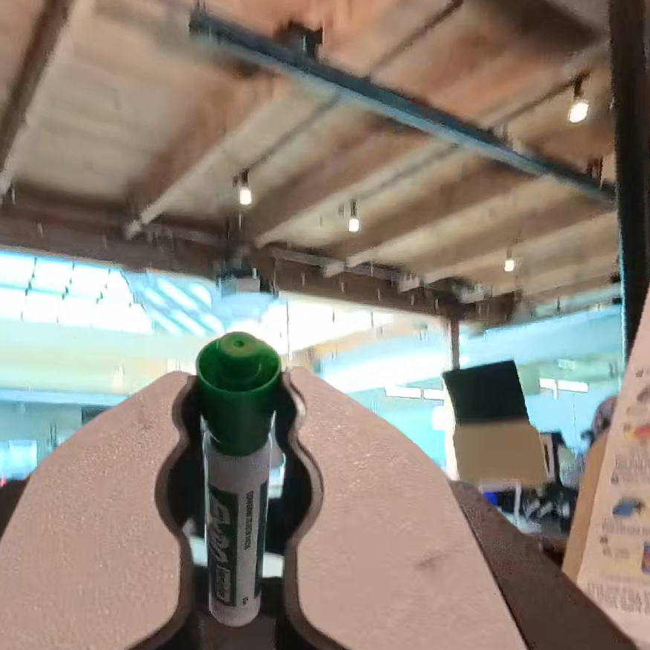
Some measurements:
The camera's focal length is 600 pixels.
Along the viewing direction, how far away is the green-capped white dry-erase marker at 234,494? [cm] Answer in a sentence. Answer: Measured from the camera, the green-capped white dry-erase marker at 234,494 is 14 cm away.
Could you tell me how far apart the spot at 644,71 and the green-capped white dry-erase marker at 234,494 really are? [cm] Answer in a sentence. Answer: The segment joining the spot at 644,71 and the green-capped white dry-erase marker at 234,494 has a length of 113 cm.
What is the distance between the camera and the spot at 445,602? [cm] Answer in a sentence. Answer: As far as I can tell, the spot at 445,602 is 7 cm from the camera.
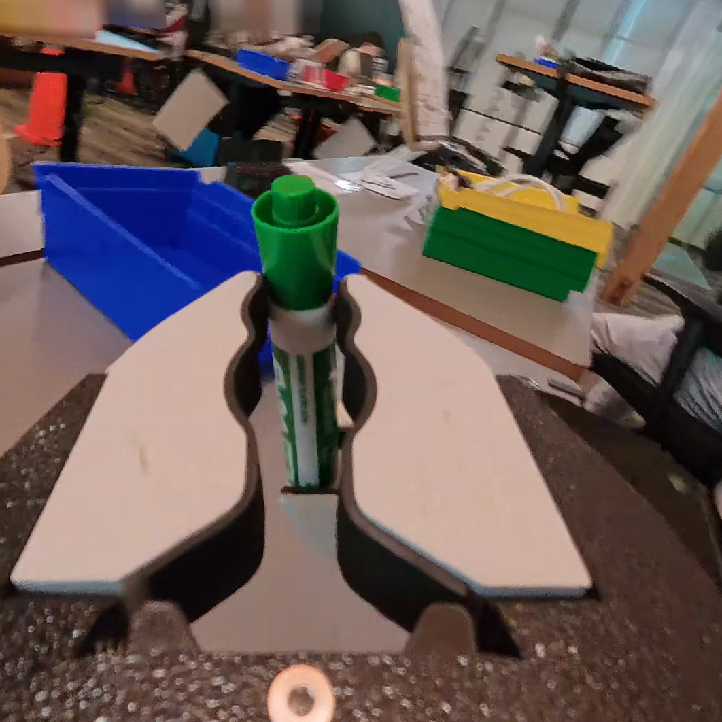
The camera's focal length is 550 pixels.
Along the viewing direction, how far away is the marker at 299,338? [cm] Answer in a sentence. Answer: Measured from the camera, the marker at 299,338 is 13 cm away.
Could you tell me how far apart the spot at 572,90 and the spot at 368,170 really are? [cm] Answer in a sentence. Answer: The segment joining the spot at 572,90 and the spot at 368,170 has a length of 183 cm.
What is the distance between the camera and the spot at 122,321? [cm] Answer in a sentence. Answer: As far as I can tell, the spot at 122,321 is 49 cm from the camera.
